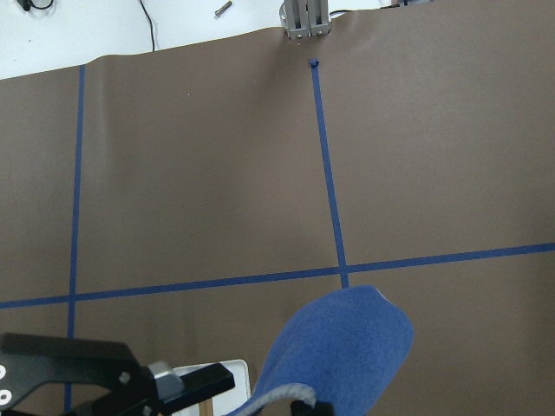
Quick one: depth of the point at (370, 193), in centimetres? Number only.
56.9

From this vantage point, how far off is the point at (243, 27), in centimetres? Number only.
79.6

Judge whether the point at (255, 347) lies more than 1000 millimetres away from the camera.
no

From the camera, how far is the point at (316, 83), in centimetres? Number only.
62.5

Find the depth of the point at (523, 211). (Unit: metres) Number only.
0.532

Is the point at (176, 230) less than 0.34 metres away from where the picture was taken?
no

